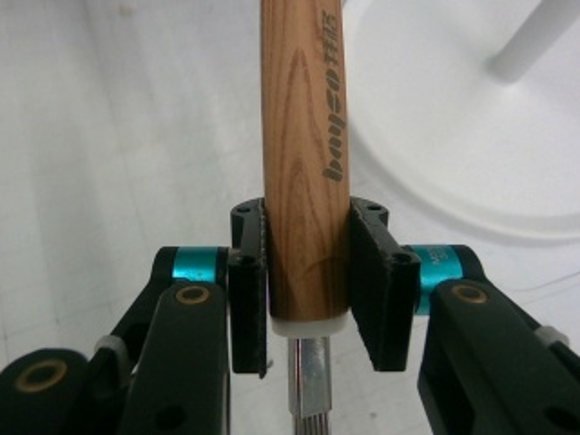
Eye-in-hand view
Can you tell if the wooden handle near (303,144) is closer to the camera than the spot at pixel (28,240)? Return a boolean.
true
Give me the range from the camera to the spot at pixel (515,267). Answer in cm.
roughly 21.0 cm
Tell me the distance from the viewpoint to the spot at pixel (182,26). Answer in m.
roughly 0.241 m
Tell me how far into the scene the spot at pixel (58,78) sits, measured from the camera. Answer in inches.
roughly 8.6 in
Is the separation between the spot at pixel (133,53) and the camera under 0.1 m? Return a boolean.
false
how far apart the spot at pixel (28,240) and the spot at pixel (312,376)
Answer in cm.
roughly 16.6 cm
